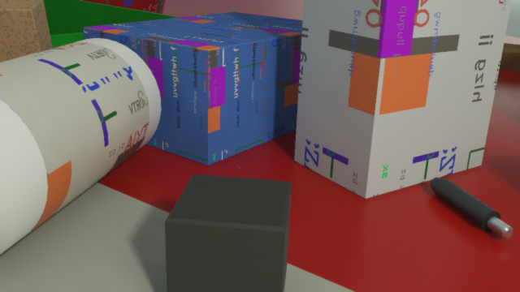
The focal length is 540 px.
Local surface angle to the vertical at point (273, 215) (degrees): 90 deg
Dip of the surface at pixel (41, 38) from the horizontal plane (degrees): 89 deg
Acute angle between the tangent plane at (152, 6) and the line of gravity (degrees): 13 deg
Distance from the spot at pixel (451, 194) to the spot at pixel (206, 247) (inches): 5.5 inches
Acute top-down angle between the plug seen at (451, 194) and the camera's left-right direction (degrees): 74 deg
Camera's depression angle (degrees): 20 deg
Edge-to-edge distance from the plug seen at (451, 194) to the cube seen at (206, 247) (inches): 3.6 inches
